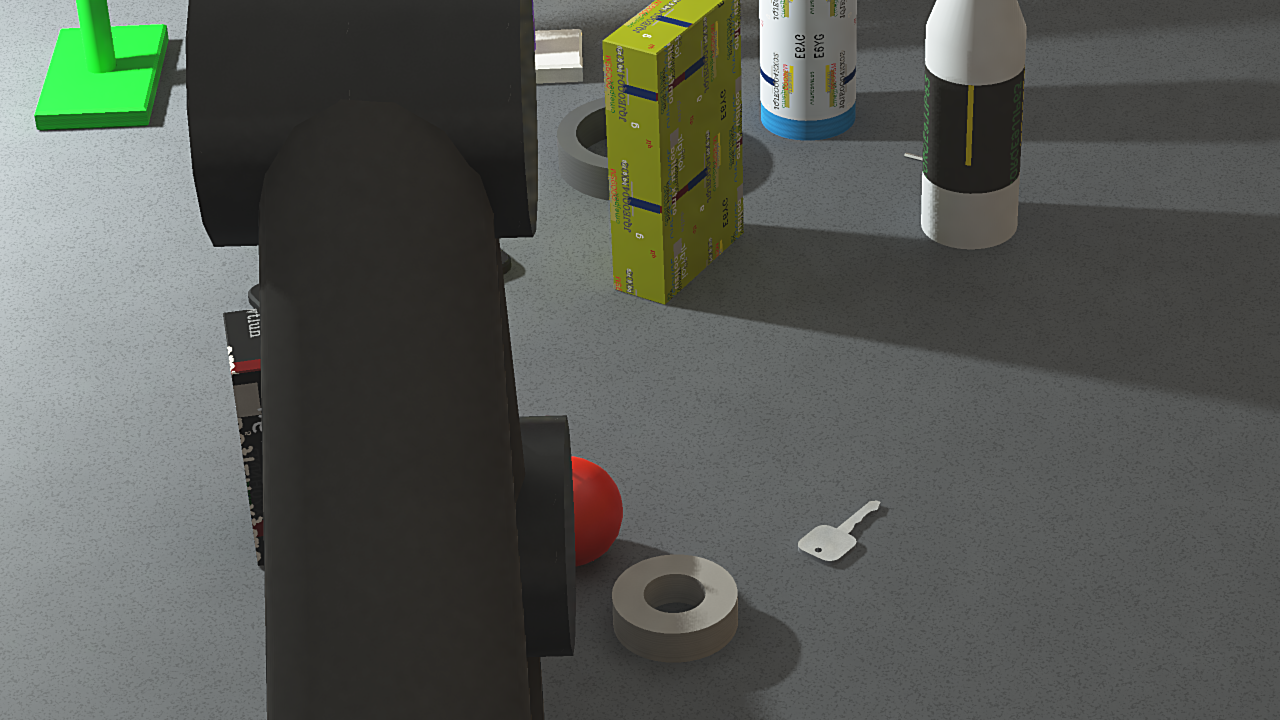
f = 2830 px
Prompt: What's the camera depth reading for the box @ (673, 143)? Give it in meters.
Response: 1.66 m

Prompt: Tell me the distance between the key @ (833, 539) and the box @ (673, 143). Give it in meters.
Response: 0.28 m

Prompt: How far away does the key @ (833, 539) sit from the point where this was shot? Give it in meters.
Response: 1.51 m

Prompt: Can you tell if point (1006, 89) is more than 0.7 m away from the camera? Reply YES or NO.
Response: YES

